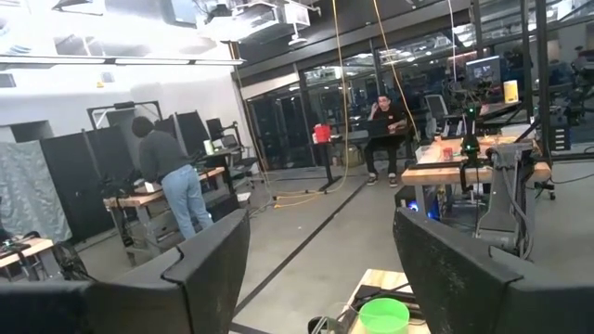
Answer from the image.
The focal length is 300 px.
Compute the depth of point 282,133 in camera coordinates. 231.0 in, roughly.
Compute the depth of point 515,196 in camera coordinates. 22.7 in, roughly.
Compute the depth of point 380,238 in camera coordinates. 117.5 in, roughly.
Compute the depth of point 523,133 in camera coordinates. 77.2 in, roughly.
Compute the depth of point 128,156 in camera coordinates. 166.3 in, roughly.
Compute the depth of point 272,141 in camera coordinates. 234.9 in, roughly.
